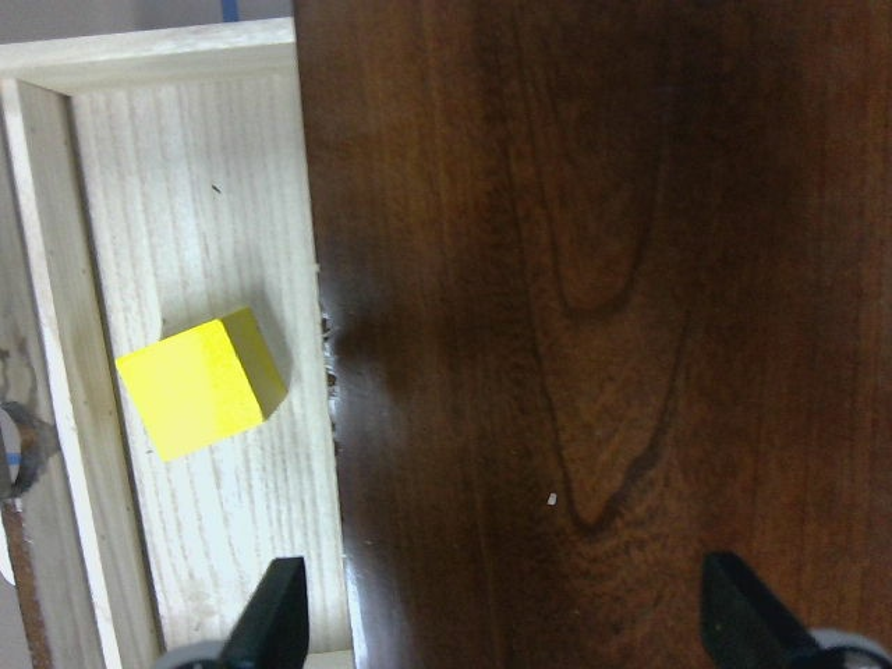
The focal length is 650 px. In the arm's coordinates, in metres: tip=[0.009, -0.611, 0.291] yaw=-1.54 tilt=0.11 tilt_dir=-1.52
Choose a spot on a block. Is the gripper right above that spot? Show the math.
Block: at (205, 383)
Spot straight below the gripper: (457, 457)
Gap right in the image ≈ -0.104 m
Gap up in the image ≈ 0.026 m
Image right, in the arm's axes = (cos(yaw), sin(yaw)) = (cos(-1.54), sin(-1.54)) = (0.031, -1.000)
Image up, in the arm's axes = (-sin(yaw), cos(yaw)) = (1.000, 0.031)
Move = gap right × image right + gap up × image up = -0.104 × (0.031, -1.000) + 0.026 × (1.000, 0.031) = (0.023, 0.105) m
Target = tip + move = (0.009, -0.611) + (0.023, 0.105) = (0.032, -0.506) m
Distance to move = √(0.023² + 0.105²) = 0.107 m
Lined up (within 0.02 m)? 0.107 ≥ 0.02, so no
